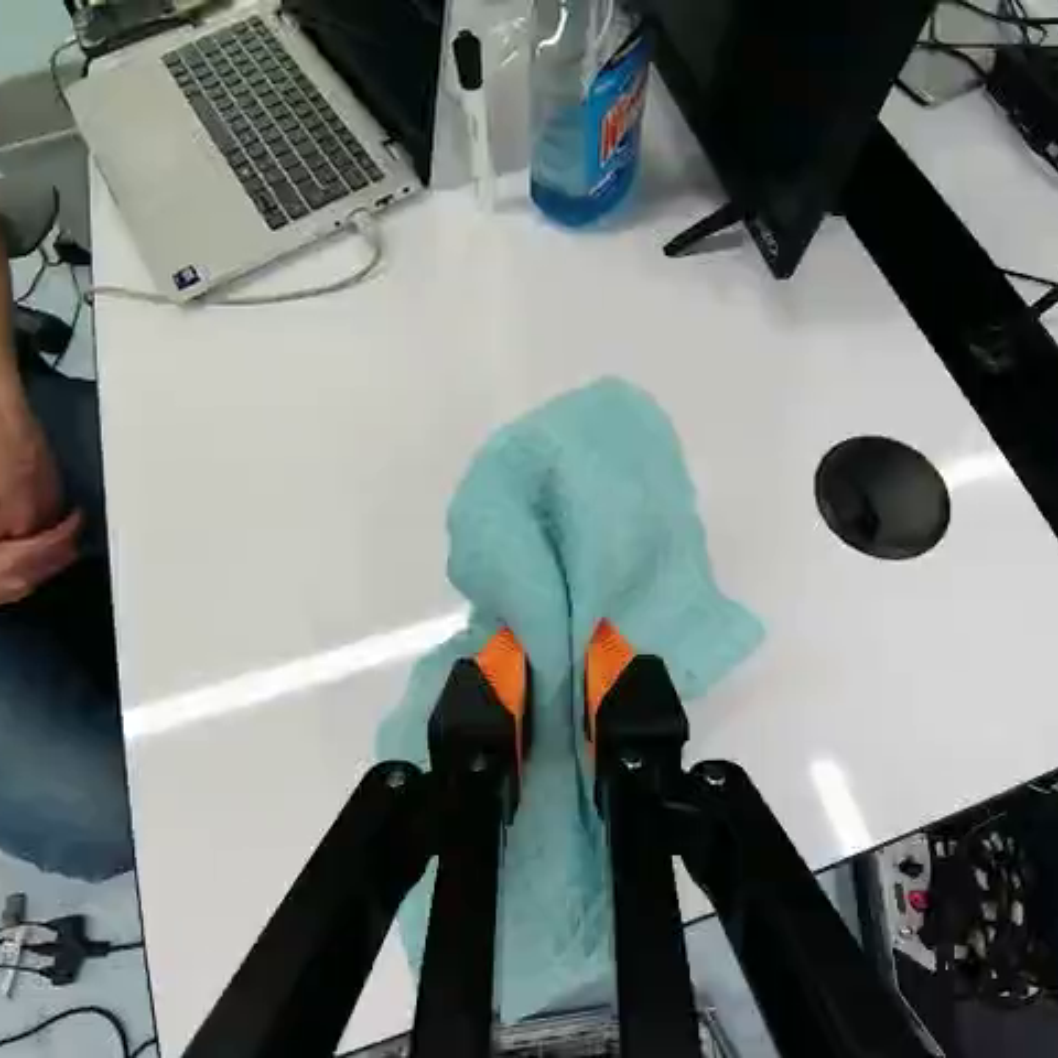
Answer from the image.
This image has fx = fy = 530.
(1) To grasp the round black disc at (880, 497), what opening width is needed? In inches, please.
Solution: about 3.5 inches
(2) Quick one: depth of the towel at (585, 497)? In inches, please.
Solution: about 6.4 inches
(3) Give the depth of the marker at (472, 111) relative to the camera. In inches, please.
Solution: about 14.2 inches
(4) Estimate the distance from the camera to the spray bottle at (589, 133). In inches, please.
Solution: about 14.2 inches
